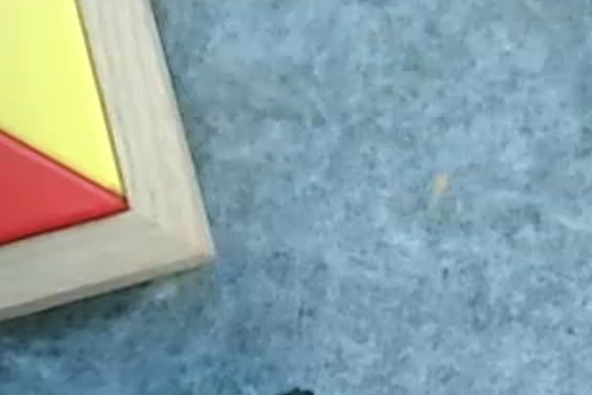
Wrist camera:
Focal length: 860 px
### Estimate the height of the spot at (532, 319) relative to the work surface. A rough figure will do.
~0 cm

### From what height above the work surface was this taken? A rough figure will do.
~14 cm

